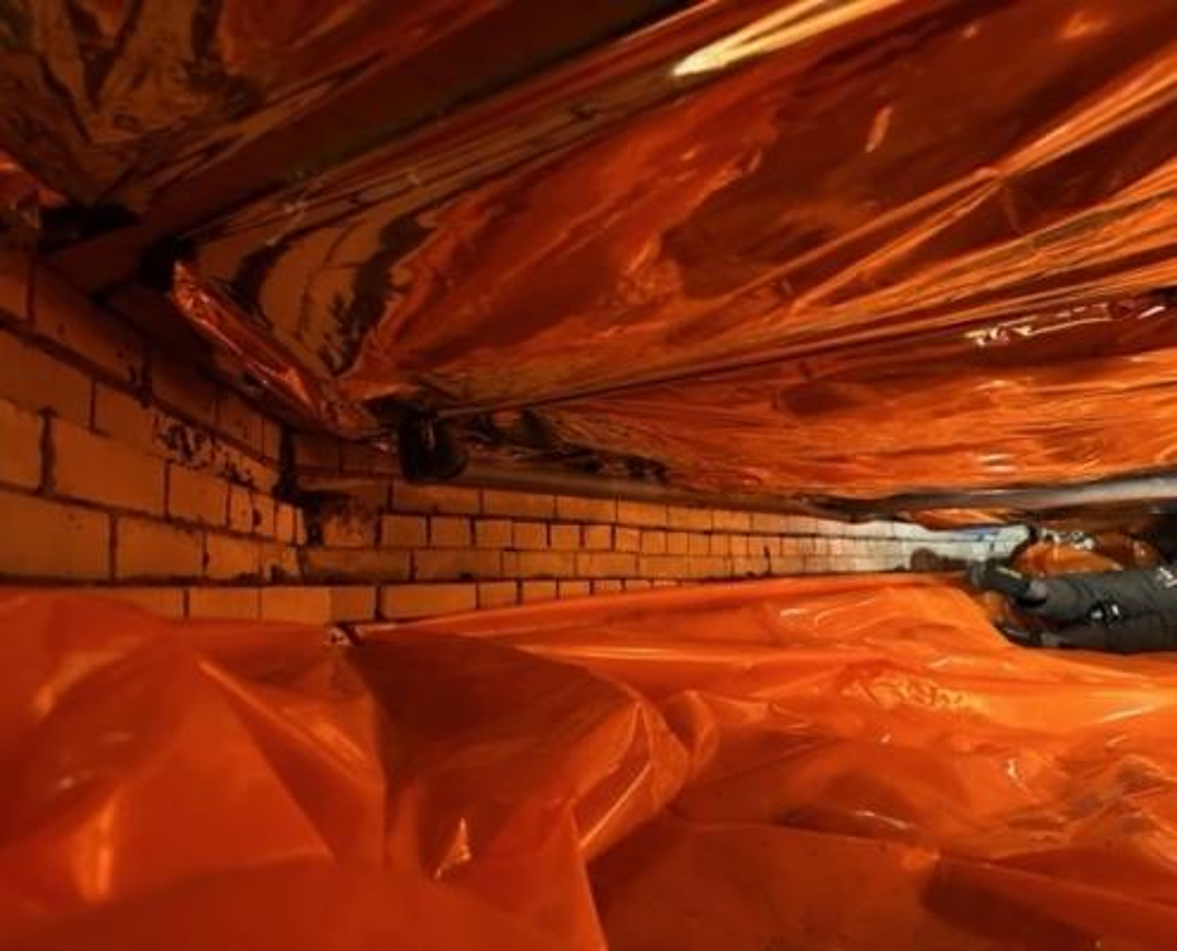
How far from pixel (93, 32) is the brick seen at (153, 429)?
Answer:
The direct distance between the brick seen at (153, 429) and pixel (93, 32) works out to 536 millimetres.
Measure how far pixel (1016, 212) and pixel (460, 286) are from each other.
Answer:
From pixel (1016, 212) to pixel (460, 286) it is 483 millimetres.
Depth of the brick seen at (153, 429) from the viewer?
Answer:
From the lens, the brick seen at (153, 429) is about 1167 millimetres away.
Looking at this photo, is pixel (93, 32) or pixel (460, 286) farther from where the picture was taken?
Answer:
Between pixel (93, 32) and pixel (460, 286), the more distant from the lens is pixel (460, 286).
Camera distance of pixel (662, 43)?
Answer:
The distance between the lens and pixel (662, 43) is 709 millimetres.
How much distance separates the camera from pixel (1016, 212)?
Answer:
Measured from the camera, pixel (1016, 212) is 892 millimetres away.
